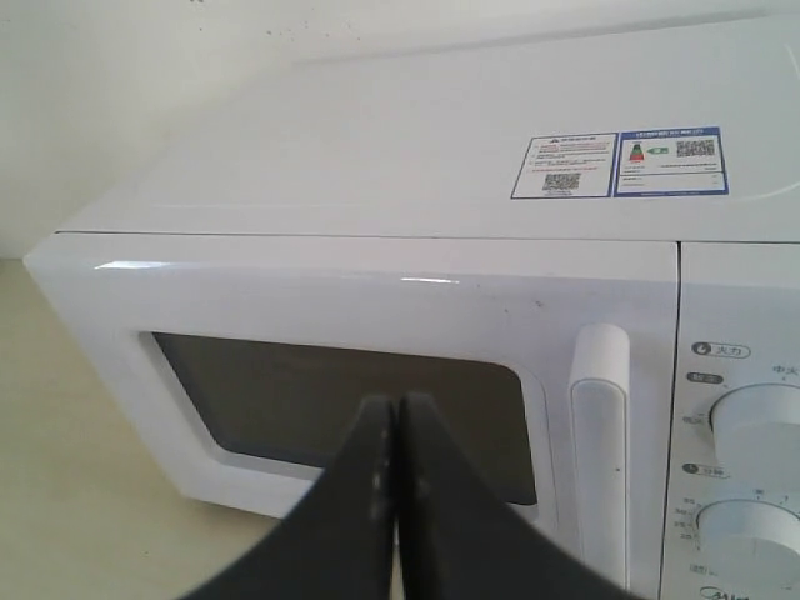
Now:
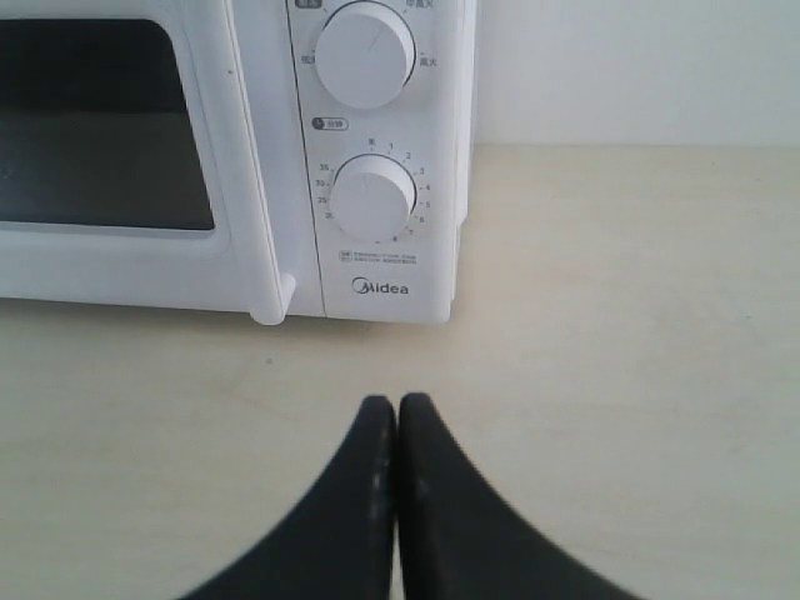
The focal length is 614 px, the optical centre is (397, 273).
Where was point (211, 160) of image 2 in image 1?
[552, 479]
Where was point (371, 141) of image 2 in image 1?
[759, 492]
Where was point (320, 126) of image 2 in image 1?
[693, 471]
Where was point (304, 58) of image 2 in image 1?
[686, 418]
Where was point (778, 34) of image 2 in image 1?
out of view
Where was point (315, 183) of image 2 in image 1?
[674, 510]
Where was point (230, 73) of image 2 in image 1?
[619, 468]
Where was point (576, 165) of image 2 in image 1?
out of view
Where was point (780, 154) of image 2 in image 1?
out of view
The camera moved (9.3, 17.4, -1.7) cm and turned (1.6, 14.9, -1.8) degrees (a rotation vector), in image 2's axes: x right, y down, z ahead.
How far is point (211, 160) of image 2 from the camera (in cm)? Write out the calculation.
In image 1: (552, 479)
Lens distortion: small
With the camera's turn undone = (552, 479) rotated by (-1.6, -14.9, 1.8) degrees = (383, 494)
Disparity in y = 494 - 160 = 334 px
Pixels from centre = 494 - 273 = 221 px
Depth = (focal length · move down - pixels from centre · move ahead) / disparity = (614 · 17.4 - 221 · (-1.7)) / 334 = (10683.6 - (-375.7)) / 334 = 11059.3 / 334 = 33.1 cm
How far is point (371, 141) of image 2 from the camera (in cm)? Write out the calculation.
In image 1: (759, 492)
Lens distortion: small
With the camera's turn undone = (759, 492) rotated by (-1.6, -14.9, 1.8) degrees = (565, 495)
Disparity in y = 495 - 141 = 354 px
Pixels from centre = 495 - 273 = 222 px
Depth = (focal length · move down - pixels from centre · move ahead) / disparity = (614 · 17.4 - 222 · (-1.7)) / 354 = (10683.6 - (-377.4)) / 354 = 11061 / 354 = 31.2 cm
